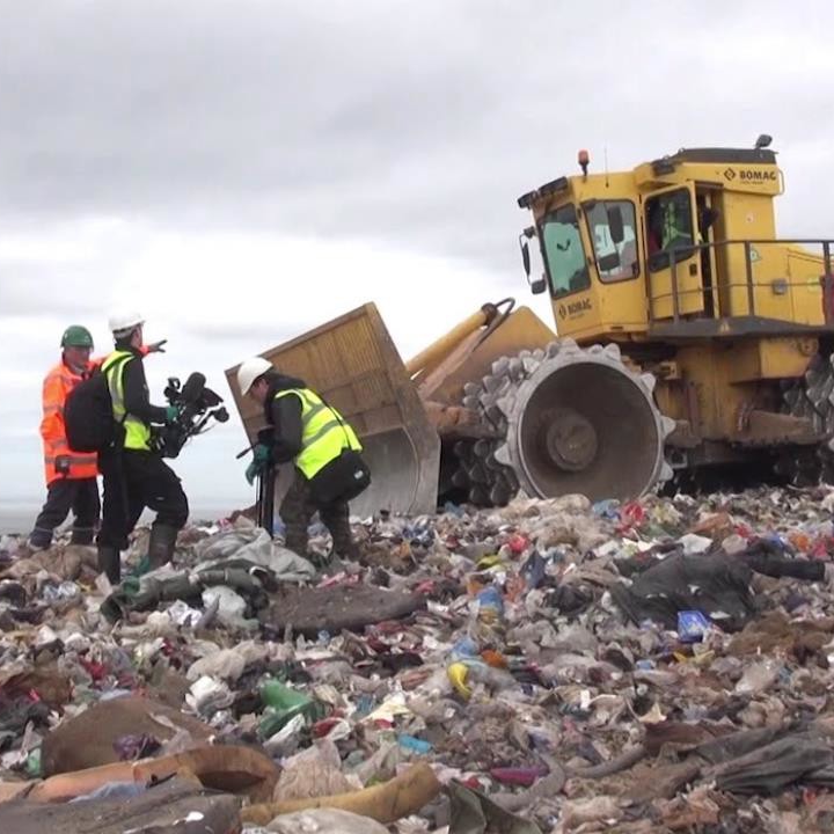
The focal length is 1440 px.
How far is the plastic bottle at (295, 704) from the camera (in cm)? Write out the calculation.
Edges: (262, 710), (323, 710)
Real size ≈ 20.4 cm
Size in pixels = 323 - 262 = 61 px
Distance from the camera = focal length · real size / size in pixels = 1440 · 20.4 / 61 = 481.6 cm
